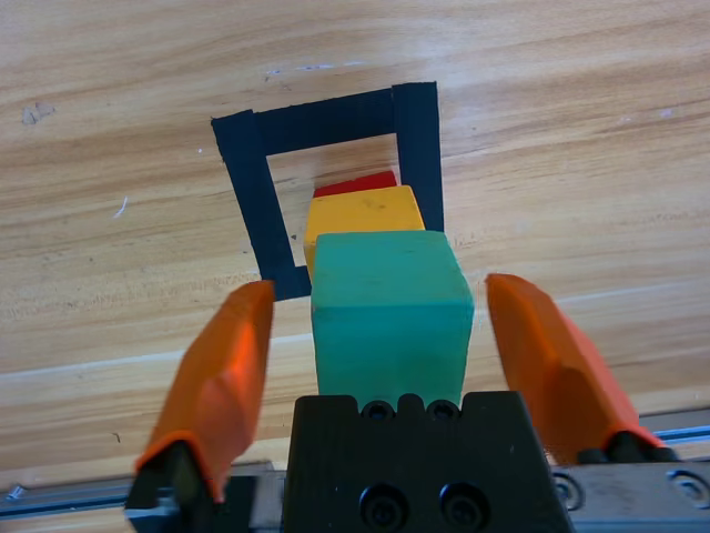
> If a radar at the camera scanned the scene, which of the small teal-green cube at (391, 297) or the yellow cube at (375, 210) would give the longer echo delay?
The yellow cube.
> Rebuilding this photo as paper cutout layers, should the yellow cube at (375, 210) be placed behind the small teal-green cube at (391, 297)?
Yes.
